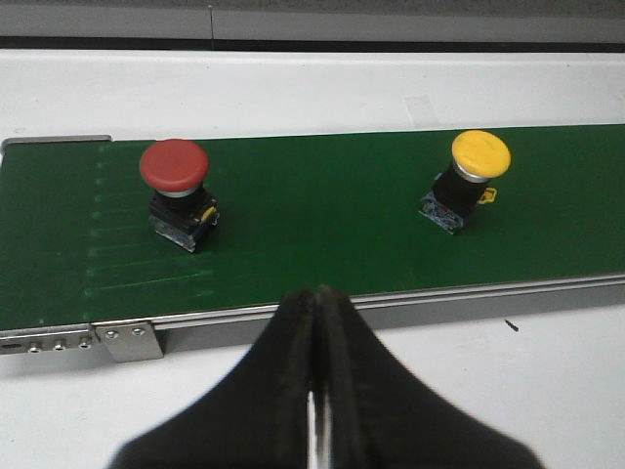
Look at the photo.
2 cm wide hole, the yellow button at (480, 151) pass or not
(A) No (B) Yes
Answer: A
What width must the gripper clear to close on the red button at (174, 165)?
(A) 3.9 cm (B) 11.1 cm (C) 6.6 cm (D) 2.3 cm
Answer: A
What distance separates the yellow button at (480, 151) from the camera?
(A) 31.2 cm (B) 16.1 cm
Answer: A
